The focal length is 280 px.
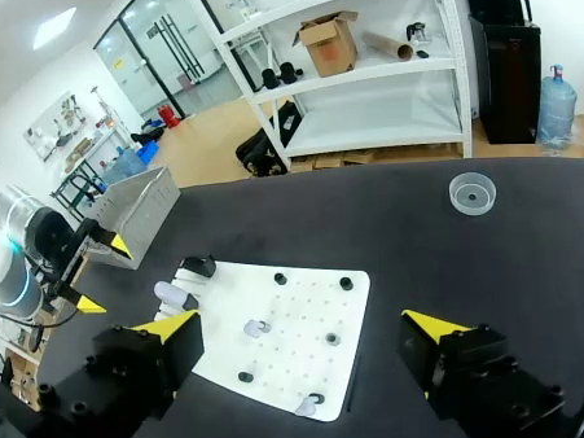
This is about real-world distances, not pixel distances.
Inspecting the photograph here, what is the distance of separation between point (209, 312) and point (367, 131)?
4.717 ft

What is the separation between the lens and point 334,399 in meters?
0.205

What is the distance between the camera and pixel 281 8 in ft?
3.117

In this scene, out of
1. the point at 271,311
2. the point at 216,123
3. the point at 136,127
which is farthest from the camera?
the point at 136,127

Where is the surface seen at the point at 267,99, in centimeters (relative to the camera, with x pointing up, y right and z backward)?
(65.9, -14.2, -140.7)

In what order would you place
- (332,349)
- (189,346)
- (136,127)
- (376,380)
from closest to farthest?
(189,346) < (376,380) < (332,349) < (136,127)

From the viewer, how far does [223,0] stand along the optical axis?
2.155 metres

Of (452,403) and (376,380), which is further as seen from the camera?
(376,380)

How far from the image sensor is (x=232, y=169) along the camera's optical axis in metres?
2.188

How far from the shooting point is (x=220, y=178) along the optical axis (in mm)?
2187

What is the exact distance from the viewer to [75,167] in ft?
8.895

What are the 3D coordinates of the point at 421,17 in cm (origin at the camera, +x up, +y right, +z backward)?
(115.5, 71.2, -111.2)

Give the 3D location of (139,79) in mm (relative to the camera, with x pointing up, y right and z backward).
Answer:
(2194, -2458, -3447)

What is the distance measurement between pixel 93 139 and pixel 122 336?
14.904ft

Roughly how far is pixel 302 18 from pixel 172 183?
4.516 ft

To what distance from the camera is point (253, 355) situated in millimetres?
268

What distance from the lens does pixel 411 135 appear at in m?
1.324

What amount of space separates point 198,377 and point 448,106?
5.666 feet

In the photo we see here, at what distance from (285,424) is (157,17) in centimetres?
418.6

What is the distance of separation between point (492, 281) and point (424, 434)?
0.160 meters

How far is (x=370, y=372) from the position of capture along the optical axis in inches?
8.43

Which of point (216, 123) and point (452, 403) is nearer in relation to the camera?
point (452, 403)

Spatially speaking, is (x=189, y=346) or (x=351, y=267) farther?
(x=351, y=267)
